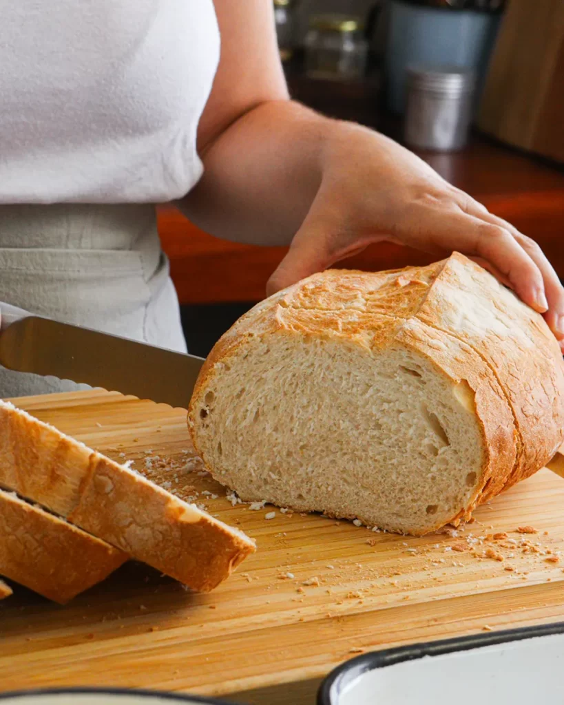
width (the metal canister) (m) = 0.08
the glass jar at pixel (x=335, y=47) est. width (m) = 0.08
the metal lid at pixel (x=441, y=78) real-world length (m) = 0.08
the metal lid at pixel (x=441, y=78) distance to camera (m) = 1.65
